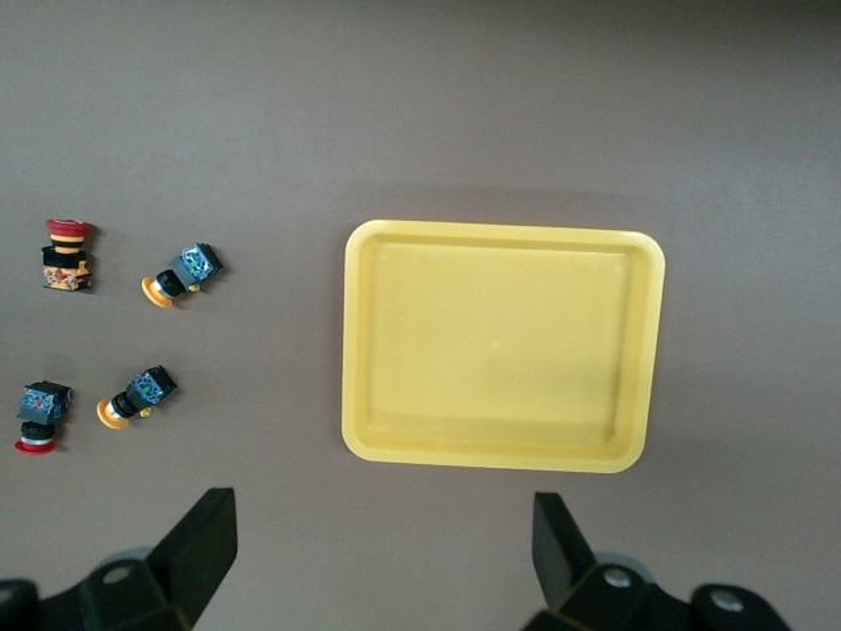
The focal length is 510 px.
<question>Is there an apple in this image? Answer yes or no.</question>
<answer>No</answer>
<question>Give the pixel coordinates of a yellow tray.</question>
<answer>(506, 232)</answer>
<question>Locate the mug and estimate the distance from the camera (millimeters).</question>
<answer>Not found</answer>
